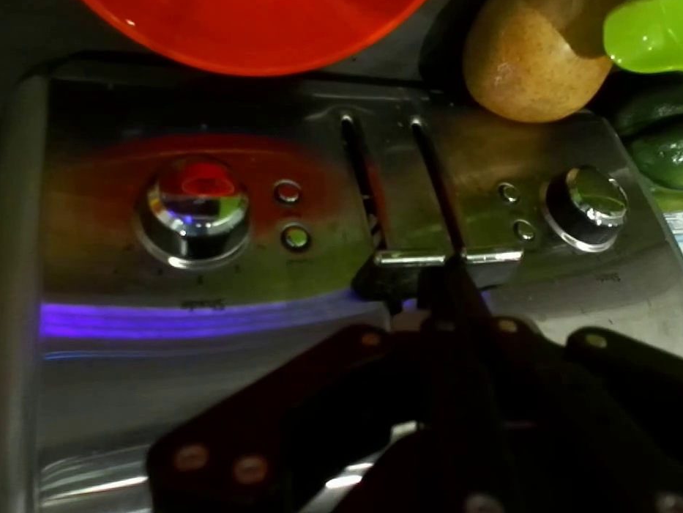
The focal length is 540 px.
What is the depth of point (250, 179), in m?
0.20
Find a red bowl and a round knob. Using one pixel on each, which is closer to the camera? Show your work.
Red bowl: pixel (237, 30), depth ≈ 19.4 cm
Round knob: pixel (586, 198), depth ≈ 22.2 cm
Compare the depths: 19.4 < 22.2
Closer: red bowl
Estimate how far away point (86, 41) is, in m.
0.23
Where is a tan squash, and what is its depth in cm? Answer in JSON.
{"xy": [536, 63], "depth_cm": 21.6}
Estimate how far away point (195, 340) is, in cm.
16.3
